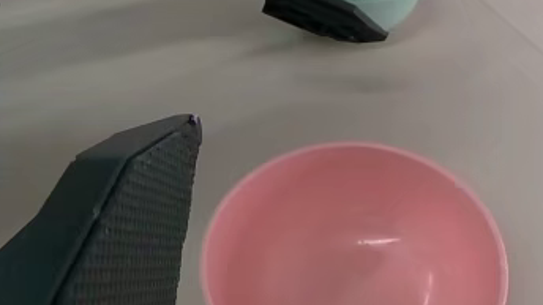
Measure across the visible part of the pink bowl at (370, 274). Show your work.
Physical span ≈ 13.4 cm
Edges: (201, 274), (507, 274)
Apparent span = 507 - 201 = 306 px
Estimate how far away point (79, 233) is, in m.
0.064
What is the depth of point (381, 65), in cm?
45.7
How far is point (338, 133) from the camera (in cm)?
39.6
